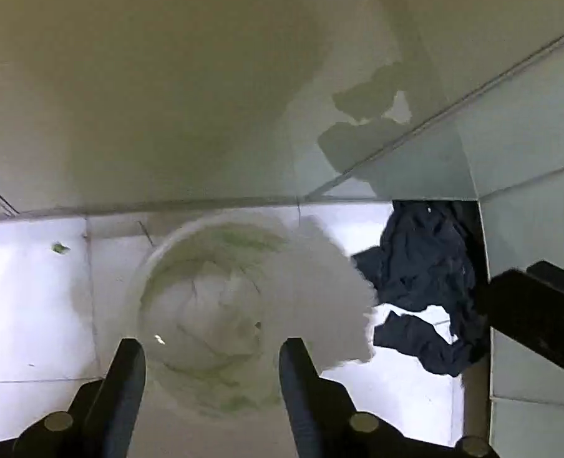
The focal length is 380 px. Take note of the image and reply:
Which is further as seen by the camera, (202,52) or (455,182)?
(455,182)

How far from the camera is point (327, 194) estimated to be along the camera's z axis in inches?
19.47

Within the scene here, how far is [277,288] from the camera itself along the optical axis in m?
0.405

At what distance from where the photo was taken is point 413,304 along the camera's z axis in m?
0.578

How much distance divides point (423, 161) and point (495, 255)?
0.289m

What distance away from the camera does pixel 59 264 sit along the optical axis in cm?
40.0

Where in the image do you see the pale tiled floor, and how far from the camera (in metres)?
(7, 324), 0.359 metres

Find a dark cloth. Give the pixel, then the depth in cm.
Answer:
(424, 281), 58.6 cm

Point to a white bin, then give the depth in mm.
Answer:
(206, 312), 429 mm

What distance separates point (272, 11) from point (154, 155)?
0.170 m

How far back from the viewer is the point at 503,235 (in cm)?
54.4

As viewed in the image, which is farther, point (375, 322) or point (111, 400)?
point (375, 322)

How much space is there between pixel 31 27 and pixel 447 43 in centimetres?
19.9

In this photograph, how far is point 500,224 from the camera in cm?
54.9

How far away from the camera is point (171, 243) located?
0.291m

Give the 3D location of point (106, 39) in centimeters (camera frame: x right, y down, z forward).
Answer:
(-7.2, -8.4, 14.0)

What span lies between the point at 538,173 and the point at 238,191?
1.400 ft

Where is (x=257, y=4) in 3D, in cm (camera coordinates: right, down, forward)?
(-0.6, -9.3, 13.9)

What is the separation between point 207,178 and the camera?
1.175 feet

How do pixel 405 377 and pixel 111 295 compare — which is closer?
pixel 111 295

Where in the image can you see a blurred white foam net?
[328,302]

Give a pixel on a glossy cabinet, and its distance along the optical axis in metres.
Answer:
(151, 38), 0.148 metres
